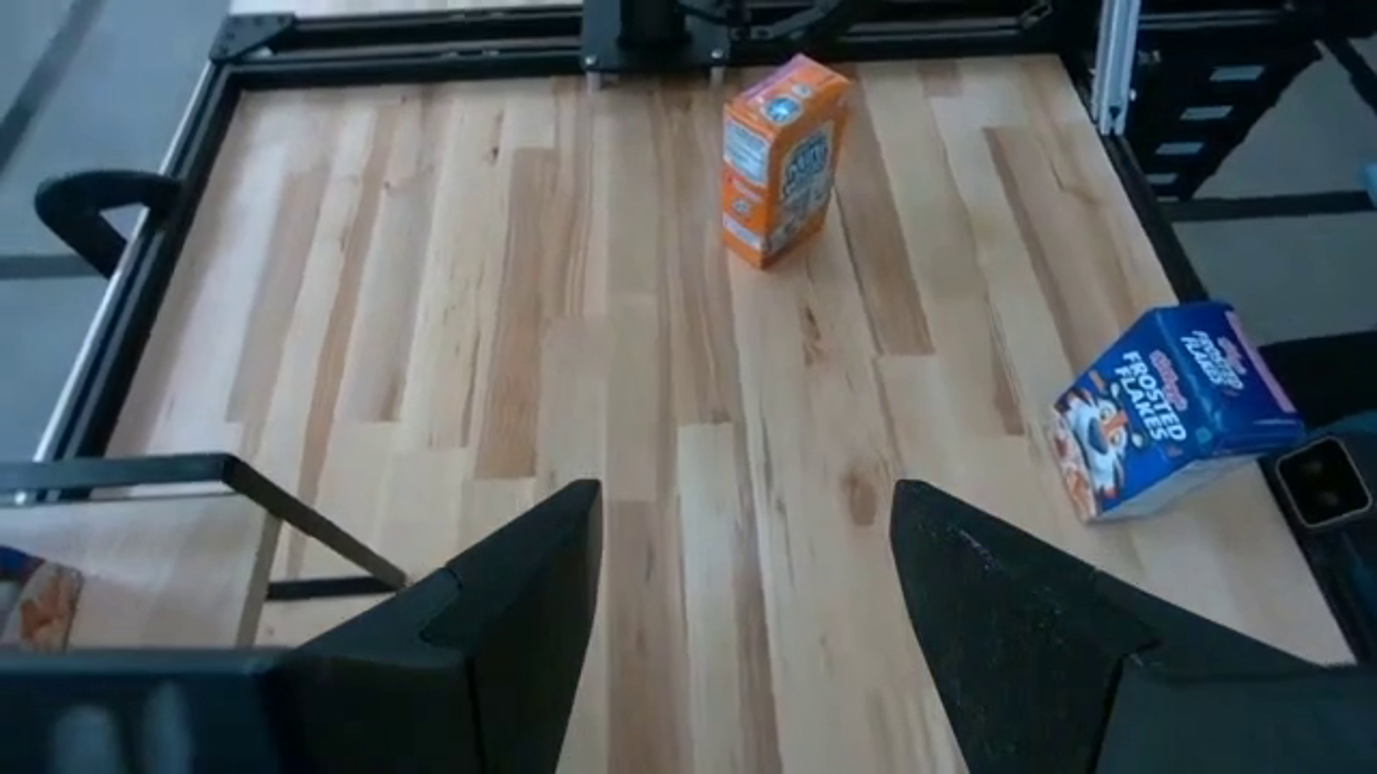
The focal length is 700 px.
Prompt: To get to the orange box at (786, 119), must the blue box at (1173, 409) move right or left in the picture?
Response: left

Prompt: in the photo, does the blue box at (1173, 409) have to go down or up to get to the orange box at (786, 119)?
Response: up

